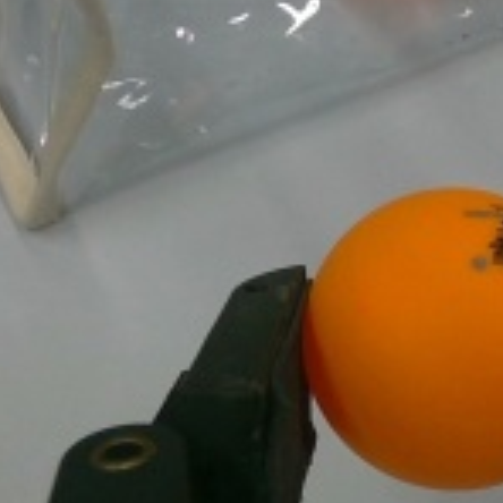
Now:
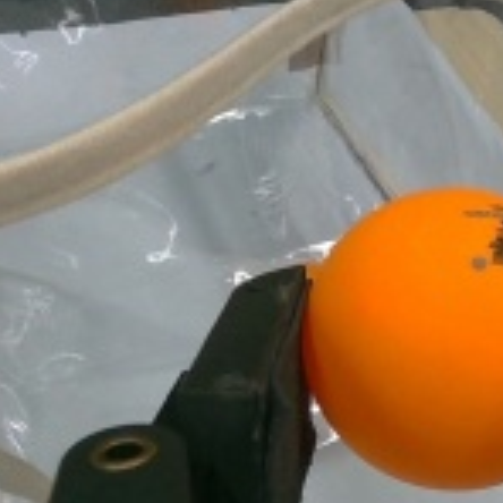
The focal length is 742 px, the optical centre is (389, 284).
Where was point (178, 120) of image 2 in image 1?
out of view
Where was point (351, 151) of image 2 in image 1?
out of view
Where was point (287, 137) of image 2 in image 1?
out of view
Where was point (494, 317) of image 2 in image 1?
moved
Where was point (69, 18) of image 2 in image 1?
out of view
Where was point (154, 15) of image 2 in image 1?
out of view
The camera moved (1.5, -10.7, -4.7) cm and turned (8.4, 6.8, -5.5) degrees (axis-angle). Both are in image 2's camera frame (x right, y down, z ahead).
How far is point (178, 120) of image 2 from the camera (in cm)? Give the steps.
In image 1: out of view, so can't triangulate
Depth by eye: about 13.0 cm
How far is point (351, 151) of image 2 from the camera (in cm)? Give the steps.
In image 1: out of view, so can't triangulate
Depth by eye: about 41.8 cm
